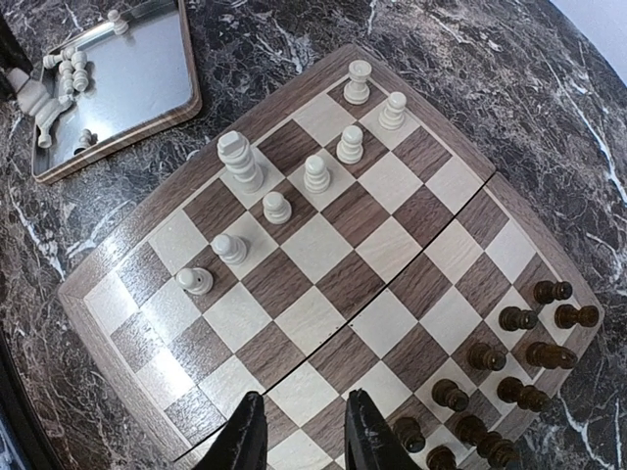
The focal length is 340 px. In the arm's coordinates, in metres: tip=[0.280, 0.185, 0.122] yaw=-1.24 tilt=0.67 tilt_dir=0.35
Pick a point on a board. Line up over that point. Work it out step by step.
Board: pixel (393, 268)
Where the gripper would land: (309, 363)
Offset right in the image ≈ 0.048 m
Offset up in the image ≈ 0.053 m
Image right, in the arm's axes = (cos(yaw), sin(yaw)) = (cos(-1.24), sin(-1.24)) = (0.325, -0.946)
Image up, in the arm's axes = (-sin(yaw), cos(yaw)) = (0.946, 0.325)
Move = offset right × image right + offset up × image up = 0.048 × (0.325, -0.946) + 0.053 × (0.946, 0.325) = (0.066, -0.028) m
Target = tip + move = (0.280, 0.185) + (0.066, -0.028) = (0.346, 0.157) m
Distance to move = √(0.066² + (-0.028)²) = 0.072 m
Lined up to begin with (within 0.02 m)? 0.072 ≥ 0.02, so no
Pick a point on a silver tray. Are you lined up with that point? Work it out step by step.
Silver tray: pixel (142, 92)
Where the gripper would land: (309, 363)
Offset right in the image ≈ -0.144 m
Offset up in the image ≈ 0.207 m
Image right, in the arm's axes = (cos(yaw), sin(yaw)) = (cos(-1.24), sin(-1.24)) = (0.325, -0.946)
Image up, in the arm's axes = (-sin(yaw), cos(yaw)) = (0.946, 0.325)
Move = offset right × image right + offset up × image up = -0.144 × (0.325, -0.946) + 0.207 × (0.946, 0.325) = (0.149, 0.203) m
Target = tip + move = (0.280, 0.185) + (0.149, 0.203) = (0.429, 0.388) m
Distance to move = √(0.149² + 0.203²) = 0.252 m
Lined up (within 0.02 m)? 0.252 ≥ 0.02, so no
